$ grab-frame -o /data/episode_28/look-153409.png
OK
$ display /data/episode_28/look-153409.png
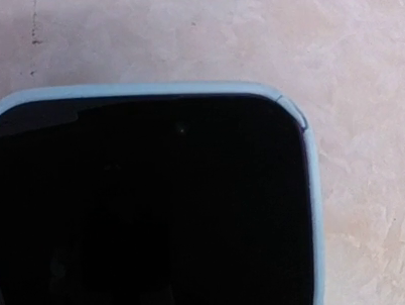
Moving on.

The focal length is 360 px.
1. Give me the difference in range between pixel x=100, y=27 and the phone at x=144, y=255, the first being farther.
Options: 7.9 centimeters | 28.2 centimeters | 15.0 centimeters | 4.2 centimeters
7.9 centimeters
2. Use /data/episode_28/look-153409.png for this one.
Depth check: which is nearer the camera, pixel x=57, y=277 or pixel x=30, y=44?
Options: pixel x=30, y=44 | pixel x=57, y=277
pixel x=57, y=277
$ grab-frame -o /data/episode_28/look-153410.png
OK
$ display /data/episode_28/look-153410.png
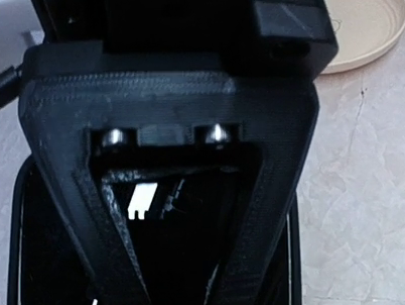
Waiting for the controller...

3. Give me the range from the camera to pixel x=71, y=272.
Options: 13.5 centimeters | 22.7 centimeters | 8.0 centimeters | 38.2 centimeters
8.0 centimeters
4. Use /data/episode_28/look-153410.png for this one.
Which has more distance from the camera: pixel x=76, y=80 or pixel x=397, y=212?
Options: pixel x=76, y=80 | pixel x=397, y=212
pixel x=397, y=212
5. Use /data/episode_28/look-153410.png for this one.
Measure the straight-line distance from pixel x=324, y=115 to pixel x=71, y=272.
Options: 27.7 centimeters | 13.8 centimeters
27.7 centimeters
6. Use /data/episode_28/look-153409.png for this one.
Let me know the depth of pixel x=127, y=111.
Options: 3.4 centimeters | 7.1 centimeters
7.1 centimeters
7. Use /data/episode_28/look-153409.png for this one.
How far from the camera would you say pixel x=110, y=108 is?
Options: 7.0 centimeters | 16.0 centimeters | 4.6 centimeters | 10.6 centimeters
7.0 centimeters
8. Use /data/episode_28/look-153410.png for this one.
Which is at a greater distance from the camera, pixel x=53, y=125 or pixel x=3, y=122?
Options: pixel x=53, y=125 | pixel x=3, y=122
pixel x=3, y=122
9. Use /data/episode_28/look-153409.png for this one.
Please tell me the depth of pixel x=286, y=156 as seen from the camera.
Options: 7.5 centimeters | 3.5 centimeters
7.5 centimeters
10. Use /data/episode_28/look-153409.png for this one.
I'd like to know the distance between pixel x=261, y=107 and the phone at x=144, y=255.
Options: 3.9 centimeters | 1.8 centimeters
3.9 centimeters
